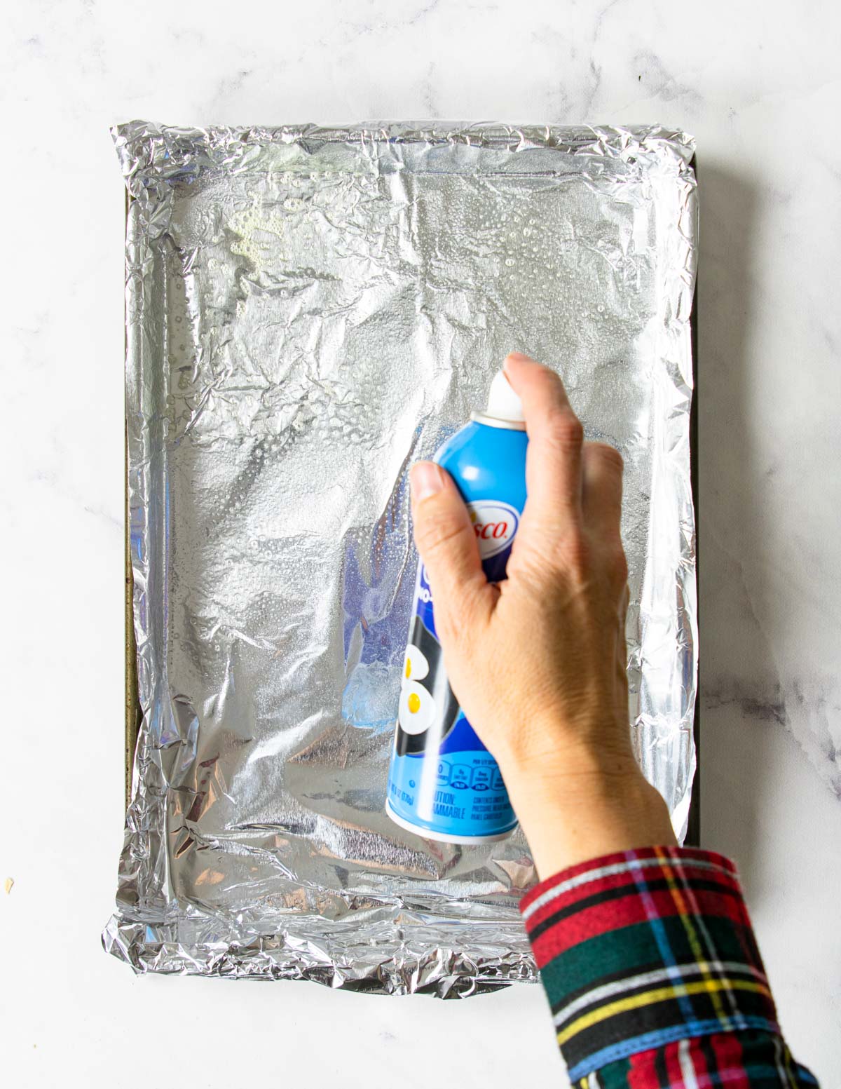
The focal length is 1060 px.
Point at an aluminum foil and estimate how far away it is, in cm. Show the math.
Location: (312, 508)
Edge pixels: (273, 972), (443, 129)
Apparent size = sqrt((443 - 273)**2 + (972 - 129)**2) = 860 px
Actual size ~ 48.2 cm
Depth = focal length * actual size / apparent size = 1060 * 48.2 / 860 = 59.4 cm
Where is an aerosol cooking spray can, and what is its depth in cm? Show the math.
Location: (427, 701)
Edge pixels: (434, 839), (500, 371)
Apparent size = sqrt((500 - 434)**2 + (839 - 371)**2) = 473 px
Actual size ~ 22.2 cm
Depth = focal length * actual size / apparent size = 1060 * 22.2 / 473 = 49.8 cm
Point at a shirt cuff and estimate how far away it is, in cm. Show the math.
Location: (646, 954)
Edge pixels: (535, 954), (757, 954)
Apparent size = 757 - 535 = 222 px
Actual size ~ 8.2 cm
Depth = focal length * actual size / apparent size = 1060 * 8.2 / 222 = 39.2 cm
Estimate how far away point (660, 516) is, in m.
0.591
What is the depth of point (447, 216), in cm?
59.2
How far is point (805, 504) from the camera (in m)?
0.607
